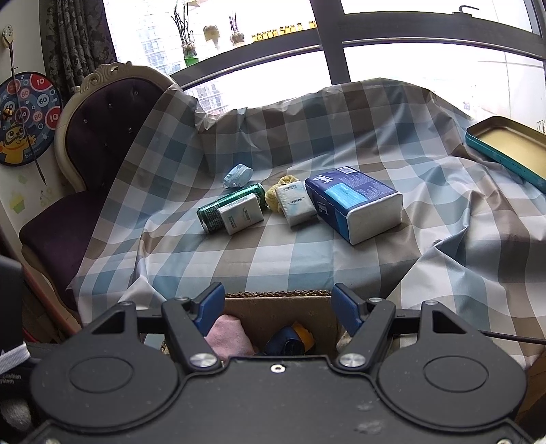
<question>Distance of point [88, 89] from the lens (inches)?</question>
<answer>~25.0 inches</answer>
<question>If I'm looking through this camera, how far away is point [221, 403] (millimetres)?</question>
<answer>~42 millimetres</answer>
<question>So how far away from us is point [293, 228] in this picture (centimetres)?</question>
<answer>~44.8 centimetres</answer>
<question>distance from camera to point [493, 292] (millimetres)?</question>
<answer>~231 millimetres</answer>
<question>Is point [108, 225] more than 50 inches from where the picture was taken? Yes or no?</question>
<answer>No</answer>
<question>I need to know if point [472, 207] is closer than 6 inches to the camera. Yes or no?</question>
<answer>No</answer>
